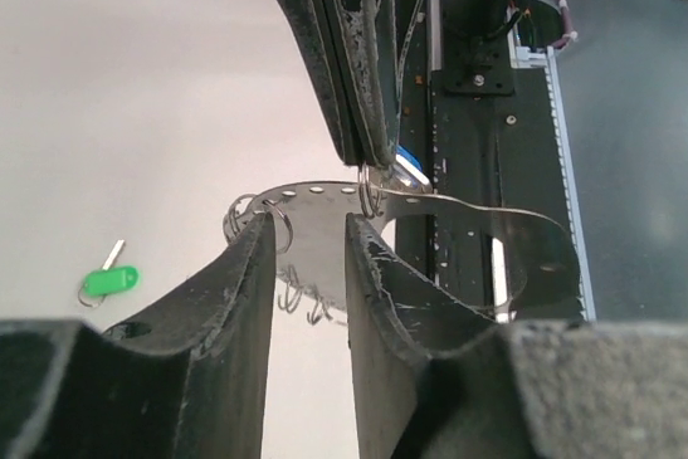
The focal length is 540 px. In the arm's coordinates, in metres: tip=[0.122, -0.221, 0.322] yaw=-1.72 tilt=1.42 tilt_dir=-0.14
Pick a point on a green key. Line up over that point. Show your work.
Green key: pixel (106, 282)
Going straight down, the gripper lands at: (340, 389)
Offset right in the picture ≈ -0.202 m
Offset up in the picture ≈ 0.088 m
Picture right, in the arm's axes = (cos(yaw), sin(yaw)) = (cos(-1.72), sin(-1.72)) = (-0.149, -0.989)
Picture up, in the arm's axes = (-sin(yaw), cos(yaw)) = (0.989, -0.149)
Move = offset right × picture right + offset up × picture up = -0.202 × (-0.149, -0.989) + 0.088 × (0.989, -0.149) = (0.117, 0.187) m
Target = tip + move = (0.122, -0.221) + (0.117, 0.187) = (0.239, -0.034) m
Length of the move = √(0.117² + 0.187²) = 0.221 m
Lined up already (within 0.02 m)? 0.221 ≥ 0.02, so no
